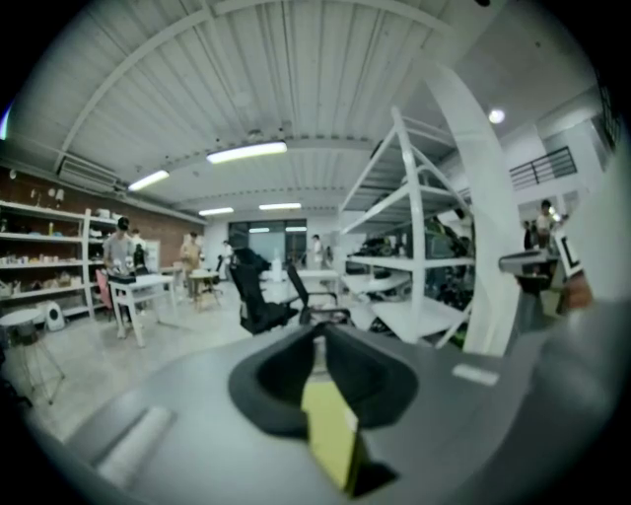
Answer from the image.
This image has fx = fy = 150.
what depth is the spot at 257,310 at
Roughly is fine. 1.3m
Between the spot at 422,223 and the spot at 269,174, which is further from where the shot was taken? the spot at 269,174
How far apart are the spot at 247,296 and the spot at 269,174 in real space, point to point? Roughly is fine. 2.8m
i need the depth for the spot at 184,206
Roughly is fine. 3.7m
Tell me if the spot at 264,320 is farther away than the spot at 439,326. yes
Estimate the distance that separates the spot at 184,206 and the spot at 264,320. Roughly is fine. 4.9m
